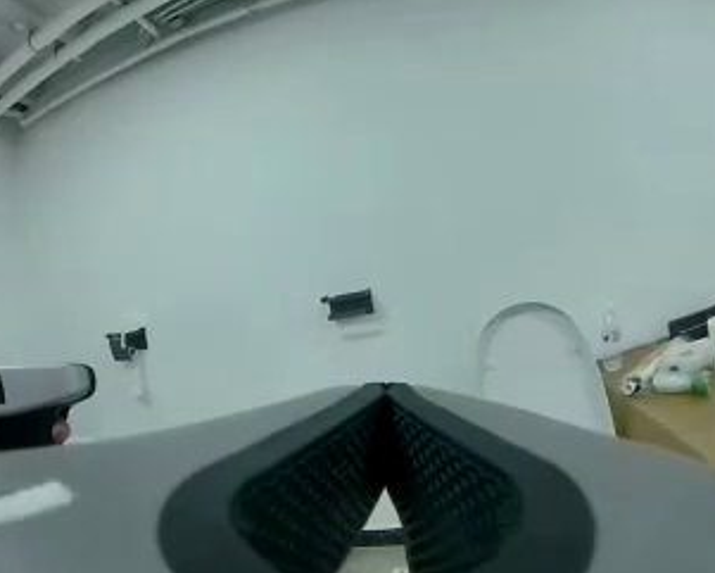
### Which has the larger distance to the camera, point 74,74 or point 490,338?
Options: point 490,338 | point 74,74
point 74,74

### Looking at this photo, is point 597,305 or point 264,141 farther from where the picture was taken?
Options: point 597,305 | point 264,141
point 264,141

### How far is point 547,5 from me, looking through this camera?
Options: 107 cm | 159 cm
107 cm

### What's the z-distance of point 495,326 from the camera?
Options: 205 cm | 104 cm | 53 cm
104 cm

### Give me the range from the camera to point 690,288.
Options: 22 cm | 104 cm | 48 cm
104 cm

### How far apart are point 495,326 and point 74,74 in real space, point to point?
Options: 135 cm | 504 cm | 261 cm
261 cm

